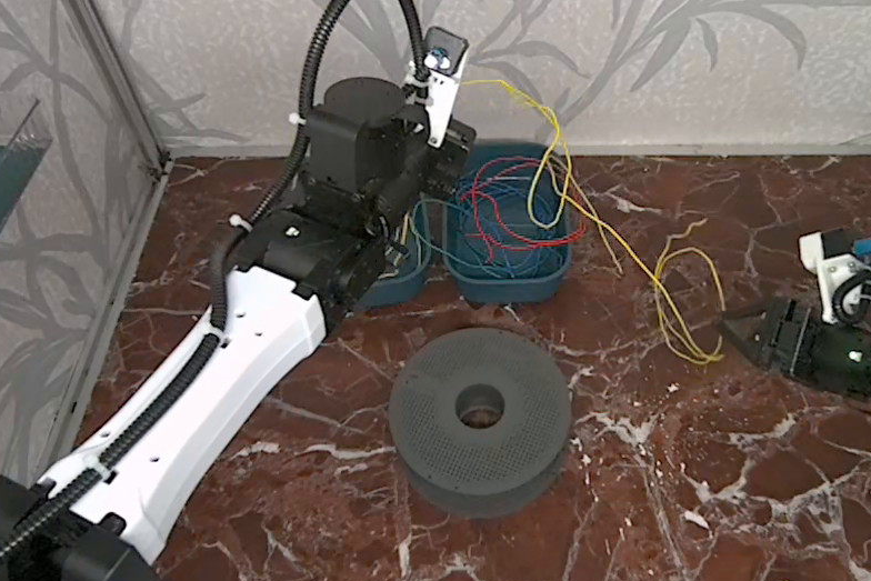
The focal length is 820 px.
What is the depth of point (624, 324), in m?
1.045
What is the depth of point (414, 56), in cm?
62.1
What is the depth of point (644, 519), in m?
0.889
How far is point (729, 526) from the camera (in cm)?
88.1
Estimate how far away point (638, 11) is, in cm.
110.2
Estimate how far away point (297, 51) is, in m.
1.140
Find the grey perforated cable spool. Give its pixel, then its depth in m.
(480, 417), 0.959 m
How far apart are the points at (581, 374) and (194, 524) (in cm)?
46.6
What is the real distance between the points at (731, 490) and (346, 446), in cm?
43.7
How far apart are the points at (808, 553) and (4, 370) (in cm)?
90.7
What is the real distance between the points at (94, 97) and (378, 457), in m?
0.635
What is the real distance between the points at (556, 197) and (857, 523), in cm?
48.0
